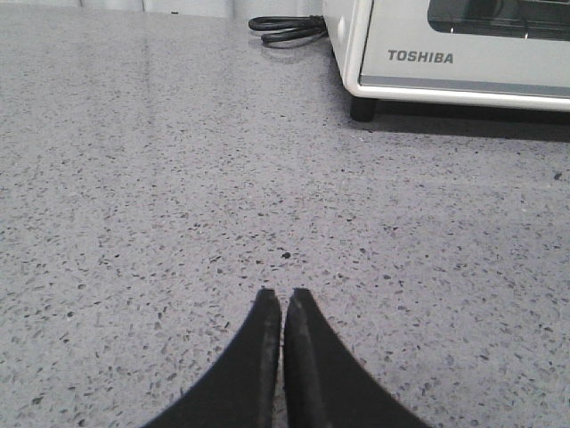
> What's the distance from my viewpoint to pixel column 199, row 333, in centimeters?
Somewhere near 16.2 cm.
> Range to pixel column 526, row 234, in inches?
Looks like 8.5 in.
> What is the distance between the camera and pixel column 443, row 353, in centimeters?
Looks like 16.0 cm.
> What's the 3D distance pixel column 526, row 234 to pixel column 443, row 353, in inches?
Somewhere around 3.6 in.
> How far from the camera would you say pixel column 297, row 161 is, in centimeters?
Around 26.6 cm.
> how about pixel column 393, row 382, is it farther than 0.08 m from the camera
Yes
